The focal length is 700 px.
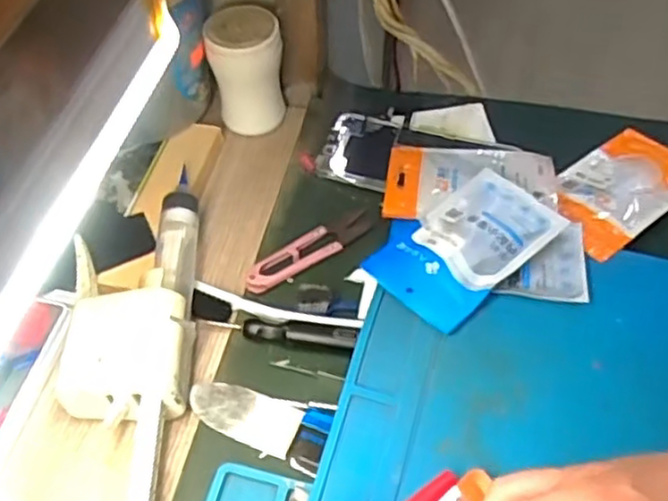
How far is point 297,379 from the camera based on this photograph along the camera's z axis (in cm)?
41.4

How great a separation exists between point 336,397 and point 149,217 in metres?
0.179

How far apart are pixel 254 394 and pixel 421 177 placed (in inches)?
7.85

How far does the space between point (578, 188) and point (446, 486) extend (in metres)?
0.242

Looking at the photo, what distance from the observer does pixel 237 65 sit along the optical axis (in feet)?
1.611

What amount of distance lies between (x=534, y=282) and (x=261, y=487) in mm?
206

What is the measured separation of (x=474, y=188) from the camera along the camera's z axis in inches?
18.91

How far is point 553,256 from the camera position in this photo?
0.460 metres

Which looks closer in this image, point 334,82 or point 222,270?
point 222,270

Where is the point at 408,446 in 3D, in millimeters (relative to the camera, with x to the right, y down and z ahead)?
(40, 105, 378)

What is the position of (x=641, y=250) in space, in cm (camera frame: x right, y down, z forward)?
(19.7, 0.0, 45.8)

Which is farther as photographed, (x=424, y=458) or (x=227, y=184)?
(x=227, y=184)

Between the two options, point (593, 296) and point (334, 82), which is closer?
point (593, 296)

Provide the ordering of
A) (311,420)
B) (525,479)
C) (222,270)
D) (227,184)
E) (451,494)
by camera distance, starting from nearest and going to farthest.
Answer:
(525,479), (451,494), (311,420), (222,270), (227,184)

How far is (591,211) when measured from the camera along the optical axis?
48.2 cm

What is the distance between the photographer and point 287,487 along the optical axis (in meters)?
0.373

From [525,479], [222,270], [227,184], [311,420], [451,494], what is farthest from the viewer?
[227,184]

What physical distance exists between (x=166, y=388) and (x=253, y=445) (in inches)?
2.28

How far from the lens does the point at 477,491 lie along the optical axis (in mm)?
361

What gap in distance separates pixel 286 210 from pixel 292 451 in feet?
0.573

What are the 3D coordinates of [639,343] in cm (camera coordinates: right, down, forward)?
(17.9, 5.4, 41.8)

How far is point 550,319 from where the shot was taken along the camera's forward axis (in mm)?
423

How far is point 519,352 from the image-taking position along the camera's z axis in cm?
41.0
